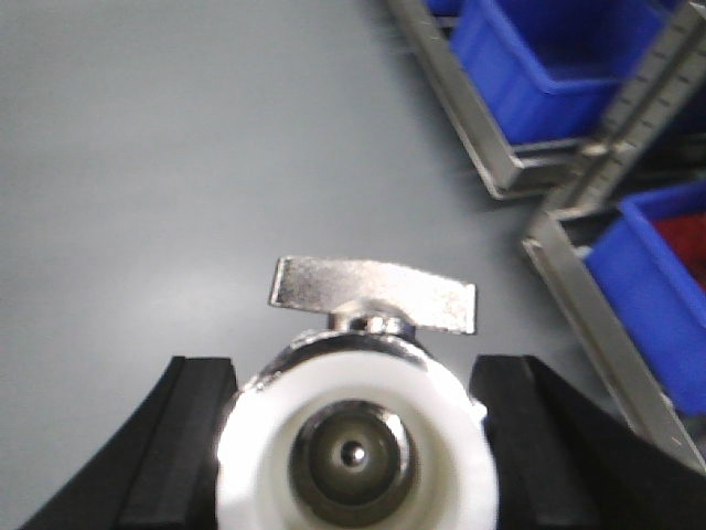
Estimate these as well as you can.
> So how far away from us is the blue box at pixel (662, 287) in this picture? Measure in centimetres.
93.8cm
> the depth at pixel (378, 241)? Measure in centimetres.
134.8cm
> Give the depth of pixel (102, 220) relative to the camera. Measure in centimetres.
130.9cm
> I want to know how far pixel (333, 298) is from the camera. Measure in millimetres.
159mm
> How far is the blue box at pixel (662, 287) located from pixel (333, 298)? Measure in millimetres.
946mm
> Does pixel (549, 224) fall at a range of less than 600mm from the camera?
no
